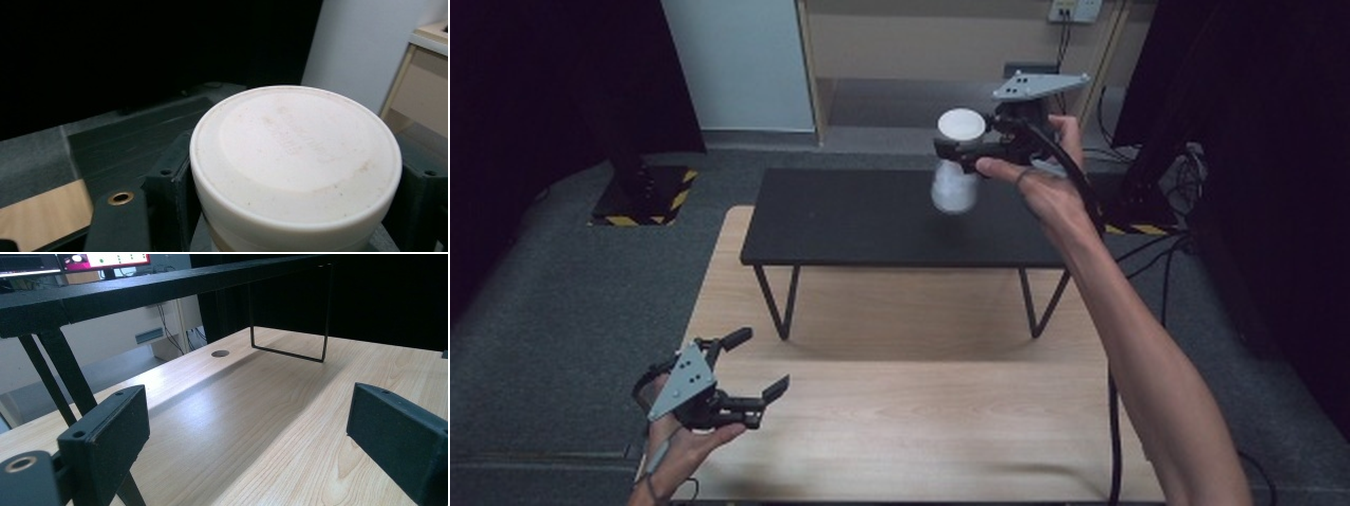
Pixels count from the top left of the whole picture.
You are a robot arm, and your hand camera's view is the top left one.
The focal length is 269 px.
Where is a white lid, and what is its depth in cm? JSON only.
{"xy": [294, 149], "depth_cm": 7.2}
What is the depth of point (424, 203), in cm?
7.0
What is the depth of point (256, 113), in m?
0.084
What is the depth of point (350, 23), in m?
1.357
